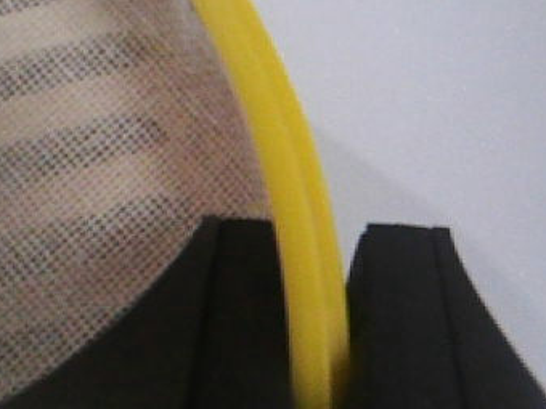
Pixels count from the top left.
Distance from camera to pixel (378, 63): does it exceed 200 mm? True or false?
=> True.
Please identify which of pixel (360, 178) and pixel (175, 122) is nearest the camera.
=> Pixel (175, 122).
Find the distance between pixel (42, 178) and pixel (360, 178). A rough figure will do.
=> ~116 mm.
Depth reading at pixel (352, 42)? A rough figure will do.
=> ~249 mm.
